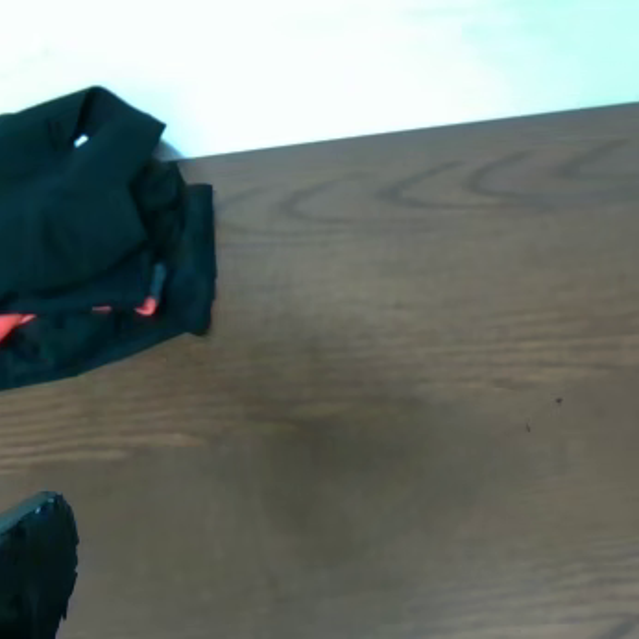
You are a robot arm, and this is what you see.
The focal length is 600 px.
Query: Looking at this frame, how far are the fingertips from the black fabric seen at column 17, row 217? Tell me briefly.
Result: About 0.433 m.
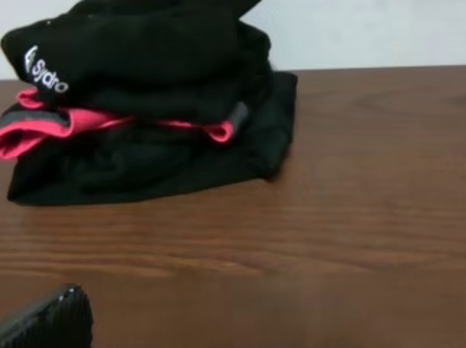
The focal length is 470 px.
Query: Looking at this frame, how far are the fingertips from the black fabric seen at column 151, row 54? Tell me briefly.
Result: About 0.297 m.
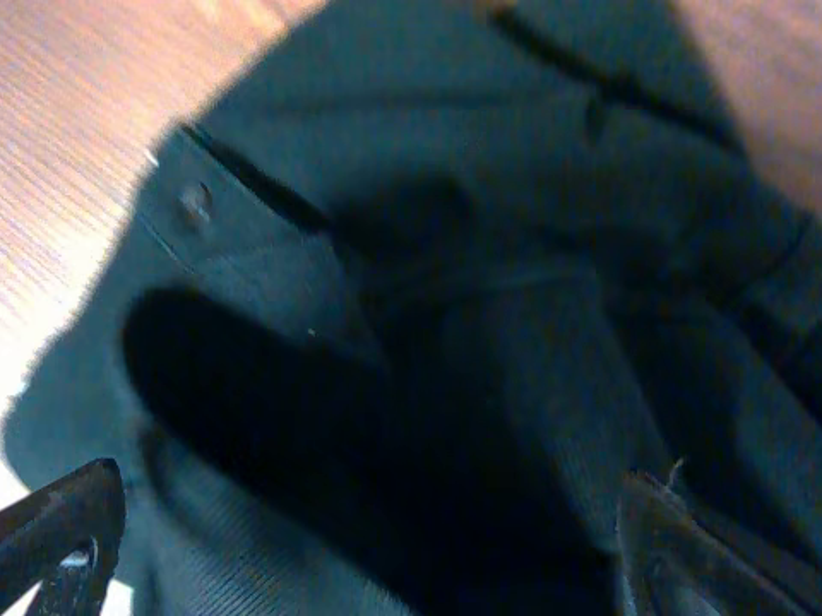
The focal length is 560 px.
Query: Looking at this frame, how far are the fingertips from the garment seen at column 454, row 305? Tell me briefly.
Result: About 0.051 m.
